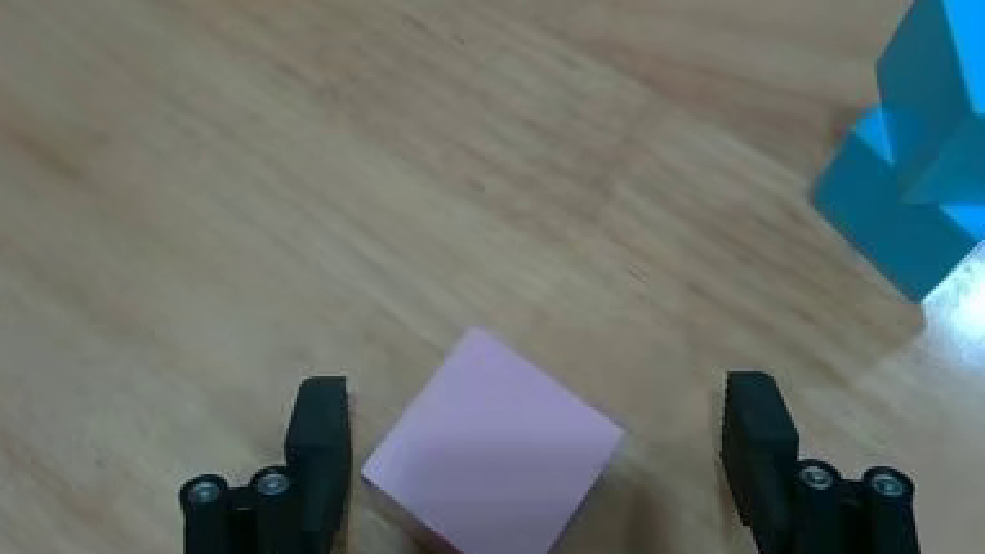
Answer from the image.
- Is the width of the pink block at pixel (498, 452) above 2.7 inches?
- no
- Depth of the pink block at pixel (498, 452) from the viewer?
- roughly 15.6 centimeters
